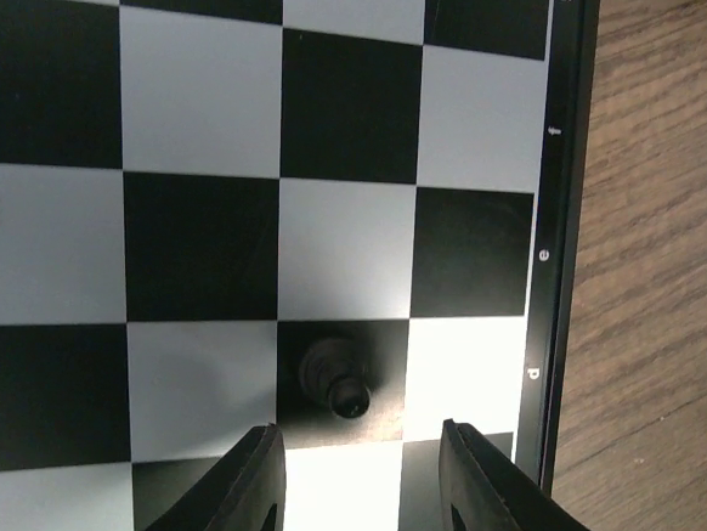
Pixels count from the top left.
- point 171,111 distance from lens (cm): 10
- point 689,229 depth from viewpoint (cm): 15
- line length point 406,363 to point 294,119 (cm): 6
